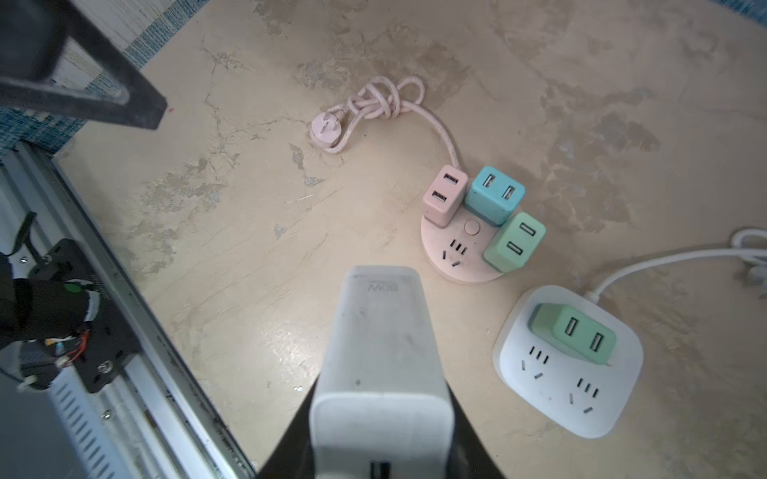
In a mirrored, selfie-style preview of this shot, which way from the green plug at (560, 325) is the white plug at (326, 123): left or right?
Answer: right
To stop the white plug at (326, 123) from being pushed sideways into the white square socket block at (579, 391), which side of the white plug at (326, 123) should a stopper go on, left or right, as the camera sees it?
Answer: right
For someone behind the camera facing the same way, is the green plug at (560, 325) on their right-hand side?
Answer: yes
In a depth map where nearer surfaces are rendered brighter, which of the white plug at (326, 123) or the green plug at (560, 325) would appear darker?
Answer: the white plug
